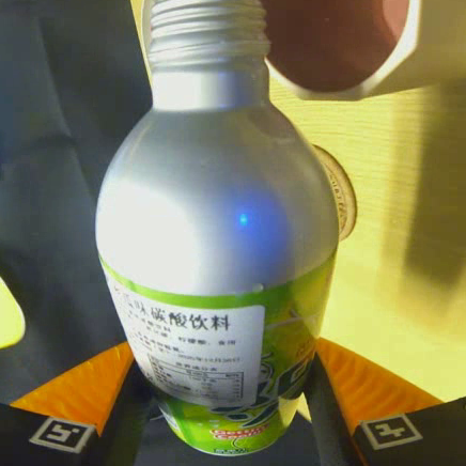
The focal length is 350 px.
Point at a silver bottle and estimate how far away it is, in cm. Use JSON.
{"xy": [215, 219], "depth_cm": 6.9}
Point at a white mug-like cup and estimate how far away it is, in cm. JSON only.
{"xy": [376, 27], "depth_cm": 15.6}
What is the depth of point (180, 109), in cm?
7.7
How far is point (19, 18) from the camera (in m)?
0.51
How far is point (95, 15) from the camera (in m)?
0.58
